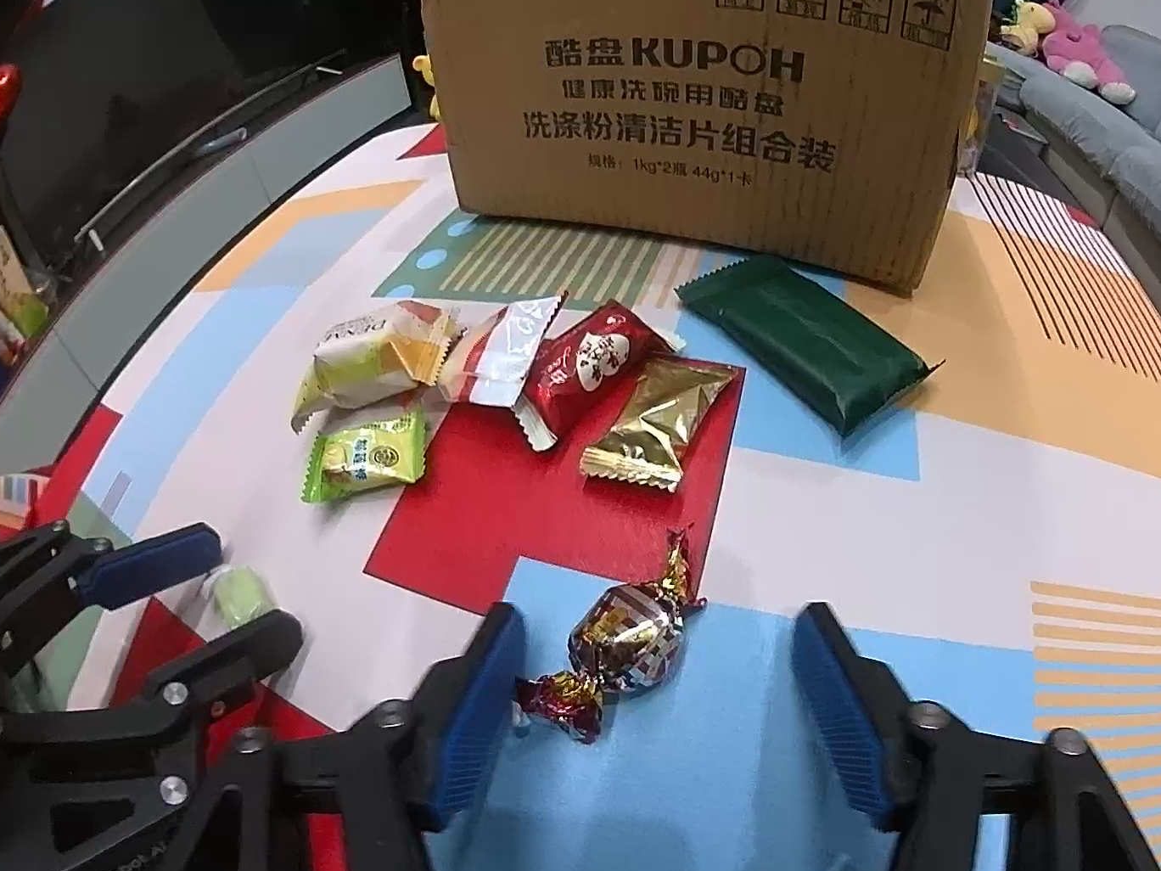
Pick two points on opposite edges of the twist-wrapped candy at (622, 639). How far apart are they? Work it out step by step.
Real size: about 2.3 cm
Endpoints: (590, 608), (663, 679)
Apparent size = sqrt((663 - 590)^2 + (679 - 608)^2) = 102 px
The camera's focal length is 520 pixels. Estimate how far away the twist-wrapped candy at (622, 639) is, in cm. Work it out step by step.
Depth = focal length * real size / apparent size = 520 * 2.3 / 102 = 11.7 cm
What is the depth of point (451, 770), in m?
0.069
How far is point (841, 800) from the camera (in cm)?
10.0
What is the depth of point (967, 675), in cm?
11.5
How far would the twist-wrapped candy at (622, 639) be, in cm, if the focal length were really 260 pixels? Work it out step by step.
Depth = focal length * real size / apparent size = 260 * 2.3 / 102 = 5.9 cm
